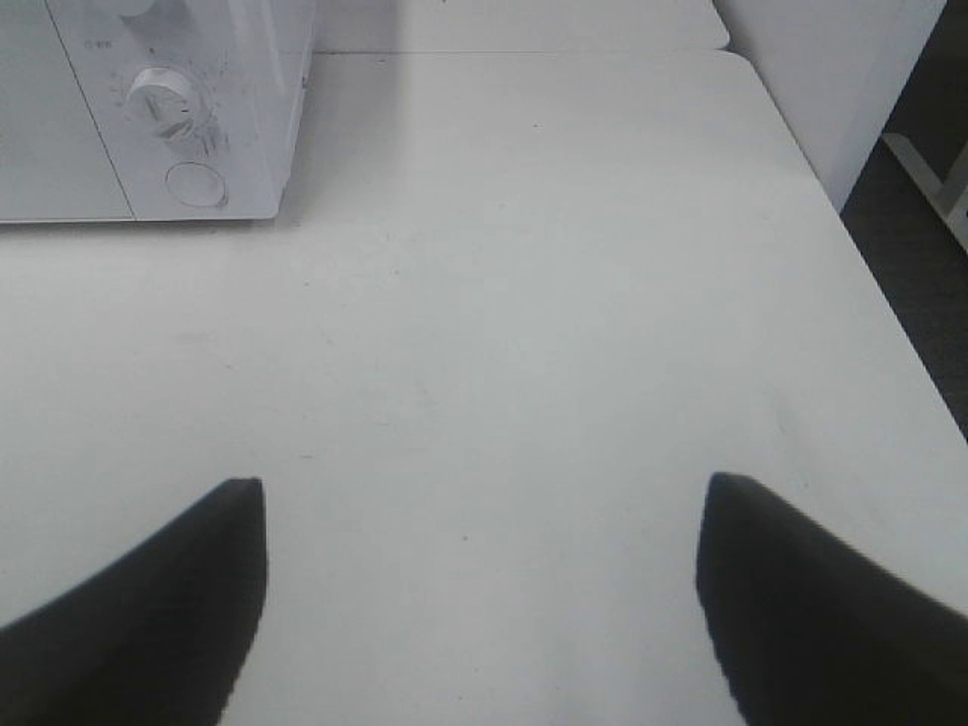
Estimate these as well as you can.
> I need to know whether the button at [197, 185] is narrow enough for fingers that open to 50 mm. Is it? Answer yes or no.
yes
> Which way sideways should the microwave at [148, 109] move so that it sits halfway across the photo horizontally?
right
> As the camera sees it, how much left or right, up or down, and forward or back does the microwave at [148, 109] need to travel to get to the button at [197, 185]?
right 4 mm, down 31 mm, forward 60 mm
